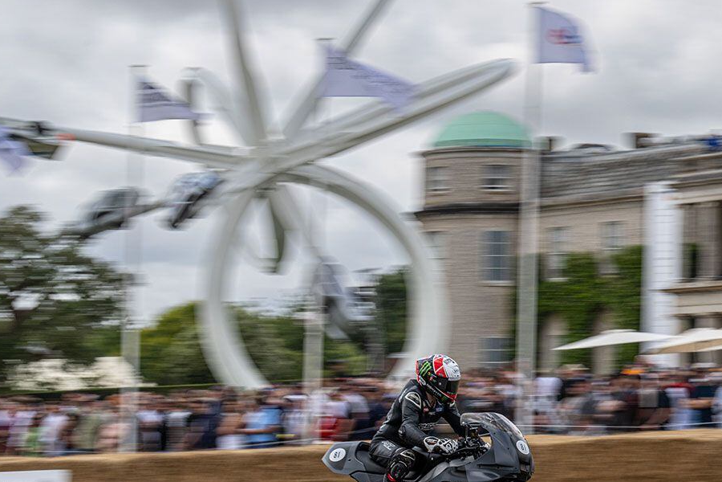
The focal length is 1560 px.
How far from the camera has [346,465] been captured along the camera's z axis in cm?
1292

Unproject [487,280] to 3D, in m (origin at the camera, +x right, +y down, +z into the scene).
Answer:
(5.60, 1.76, 69.05)

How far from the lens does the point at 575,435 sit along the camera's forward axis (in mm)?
24787

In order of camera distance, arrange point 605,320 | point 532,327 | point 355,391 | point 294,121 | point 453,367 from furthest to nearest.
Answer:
point 605,320 → point 294,121 → point 532,327 → point 355,391 → point 453,367

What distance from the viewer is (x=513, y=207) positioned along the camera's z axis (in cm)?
6936

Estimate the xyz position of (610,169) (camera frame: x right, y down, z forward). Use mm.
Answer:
(11197, -3182, 69829)

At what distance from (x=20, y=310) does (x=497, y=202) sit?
70.4ft

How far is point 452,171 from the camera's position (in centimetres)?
7071

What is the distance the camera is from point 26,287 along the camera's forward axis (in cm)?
6671

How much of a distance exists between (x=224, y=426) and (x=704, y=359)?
36.5m

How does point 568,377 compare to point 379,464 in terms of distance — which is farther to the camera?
point 568,377

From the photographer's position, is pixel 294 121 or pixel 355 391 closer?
pixel 355 391

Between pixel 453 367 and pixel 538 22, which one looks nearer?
pixel 453 367

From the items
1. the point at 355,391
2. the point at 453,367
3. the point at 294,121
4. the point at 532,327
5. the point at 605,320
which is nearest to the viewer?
the point at 453,367

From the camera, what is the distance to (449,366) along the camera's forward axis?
12.6 metres

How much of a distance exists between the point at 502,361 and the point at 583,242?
21.0 ft

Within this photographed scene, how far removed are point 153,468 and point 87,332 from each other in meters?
42.7

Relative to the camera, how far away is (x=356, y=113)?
134 ft

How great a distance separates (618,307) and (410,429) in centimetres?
5394

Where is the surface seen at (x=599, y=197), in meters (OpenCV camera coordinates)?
(10.24, -1.88, 66.89)

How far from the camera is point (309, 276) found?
133 ft

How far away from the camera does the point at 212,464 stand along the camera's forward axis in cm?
2390

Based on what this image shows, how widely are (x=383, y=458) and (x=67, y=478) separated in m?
12.9
